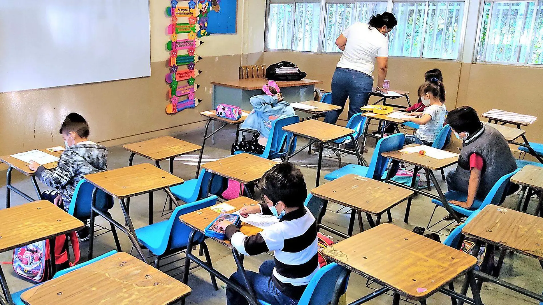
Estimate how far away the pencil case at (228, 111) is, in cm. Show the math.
Edge pixels: (215, 108), (241, 115)
True size ~ 27.1 cm
Size in pixels = sqrt((241 - 215)**2 + (115 - 108)**2) = 27 px
Focal length ~ 460 px
Distance from the camera = focal length * true size / size in pixels = 460 * 27.1 / 27 = 461.7 cm
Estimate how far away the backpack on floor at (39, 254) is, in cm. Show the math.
Edge pixels: (13, 269), (79, 250)
True size ~ 39.5 cm
Size in pixels = sqrt((79 - 13)**2 + (269 - 250)**2) = 69 px
Distance from the camera = focal length * true size / size in pixels = 460 * 39.5 / 69 = 263.3 cm
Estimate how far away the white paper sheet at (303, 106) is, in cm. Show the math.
Edge pixels: (290, 103), (315, 108)
True size ~ 28.8 cm
Size in pixels = sqrt((315 - 290)**2 + (108 - 103)**2) = 25 px
Distance from the camera = focal length * true size / size in pixels = 460 * 28.8 / 25 = 529.9 cm
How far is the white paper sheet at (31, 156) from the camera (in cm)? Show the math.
Edge pixels: (11, 154), (58, 160)
True size ~ 33.3 cm
Size in pixels = sqrt((58 - 11)**2 + (160 - 154)**2) = 47 px
Distance from the camera = focal length * true size / size in pixels = 460 * 33.3 / 47 = 325.9 cm
